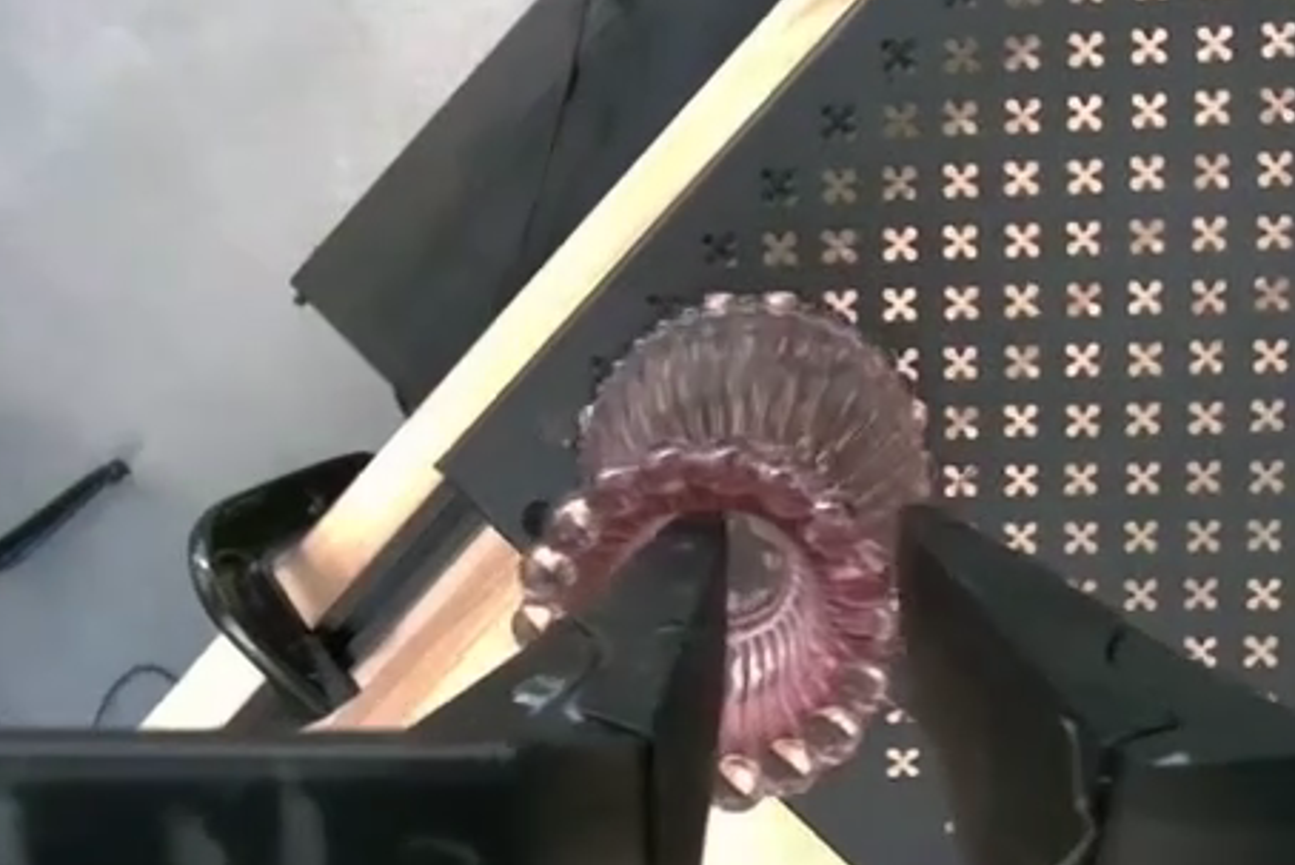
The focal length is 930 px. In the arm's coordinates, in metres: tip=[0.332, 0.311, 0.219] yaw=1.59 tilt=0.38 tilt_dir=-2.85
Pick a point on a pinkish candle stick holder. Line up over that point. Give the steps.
Pinkish candle stick holder: pixel (748, 498)
Where the gripper would land: (818, 559)
Error right in the image ≈ -0.008 m
Error up in the image ≈ 0.007 m
Image right, in the arm's axes = (cos(yaw), sin(yaw)) = (cos(1.59), sin(1.59)) = (-0.019, 1.000)
Image up, in the arm's axes = (-sin(yaw), cos(yaw)) = (-1.000, -0.019)
Move = error right × image right + error up × image up = -0.008 × (-0.019, 1.000) + 0.007 × (-1.000, -0.019) = (-0.007, -0.008) m
New position = tip + move = (0.332, 0.311) + (-0.007, -0.008) = (0.325, 0.303) m
Length of the move = √((-0.007)² + (-0.008)²) = 0.011 m
Already lined up (within 0.02 m)? 0.011 < 0.02, so yes
